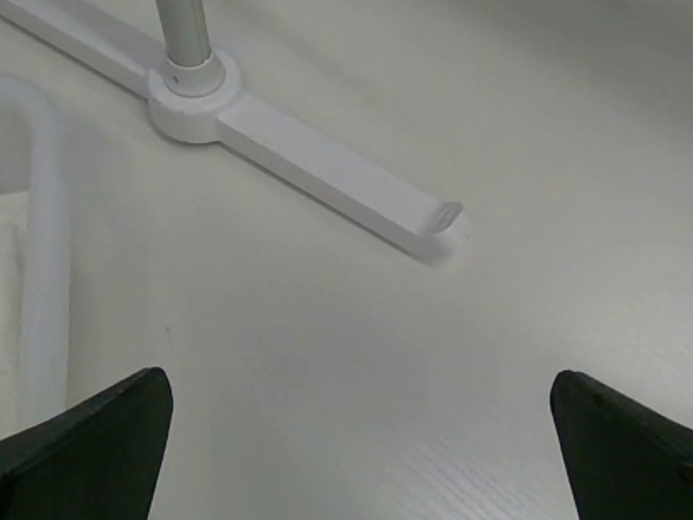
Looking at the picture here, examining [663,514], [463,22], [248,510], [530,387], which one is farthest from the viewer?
[463,22]

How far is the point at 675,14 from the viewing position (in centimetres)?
46.1

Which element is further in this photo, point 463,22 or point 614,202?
point 463,22

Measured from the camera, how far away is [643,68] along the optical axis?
439 mm

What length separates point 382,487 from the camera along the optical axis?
0.321 meters

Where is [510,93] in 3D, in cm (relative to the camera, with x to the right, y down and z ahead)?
(10.7, -10.8, 42.9)

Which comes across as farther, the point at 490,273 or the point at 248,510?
the point at 490,273

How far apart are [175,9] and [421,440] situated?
0.254 m

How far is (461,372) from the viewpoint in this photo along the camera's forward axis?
0.347m

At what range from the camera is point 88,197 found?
1.290ft

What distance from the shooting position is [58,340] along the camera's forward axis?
0.827 feet

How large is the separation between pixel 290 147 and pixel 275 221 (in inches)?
1.71

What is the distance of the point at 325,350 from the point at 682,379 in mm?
195

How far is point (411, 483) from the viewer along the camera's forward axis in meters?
0.322

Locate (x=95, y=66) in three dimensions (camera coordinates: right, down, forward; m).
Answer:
(-0.157, -0.121, 0.425)

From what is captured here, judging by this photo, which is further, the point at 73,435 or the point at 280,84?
the point at 280,84

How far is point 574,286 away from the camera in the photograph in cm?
36.9

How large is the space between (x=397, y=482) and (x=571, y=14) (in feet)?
1.115

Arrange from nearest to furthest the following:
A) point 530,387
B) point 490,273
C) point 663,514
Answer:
point 663,514 < point 530,387 < point 490,273

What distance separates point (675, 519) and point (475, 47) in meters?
0.401

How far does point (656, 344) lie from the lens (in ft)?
1.163

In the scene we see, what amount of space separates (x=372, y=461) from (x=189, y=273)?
0.146 m

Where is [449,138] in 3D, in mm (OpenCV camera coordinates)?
(65, -75, 413)
